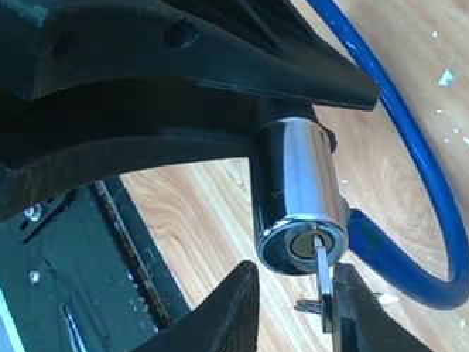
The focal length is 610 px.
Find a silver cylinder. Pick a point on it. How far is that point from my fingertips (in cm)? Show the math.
Where the fingertips would meet: at (297, 277), depth: about 14.9 cm
Silver cylinder: at (300, 211), depth: about 15.4 cm
Ahead = object depth - fingertip depth = 15.4 - 14.9 = 0.5 cm
Right of the fingertips: about 0.0 cm
Down from the fingertips: about -1.6 cm
Distance = sqrt(ahead^2 + right^2 + down^2) = sqrt(0.5^2 + 0.0^2 + (-1.6)^2) = 1.7 cm
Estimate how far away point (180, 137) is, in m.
0.18
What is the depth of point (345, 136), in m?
0.38
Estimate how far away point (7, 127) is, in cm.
14.9
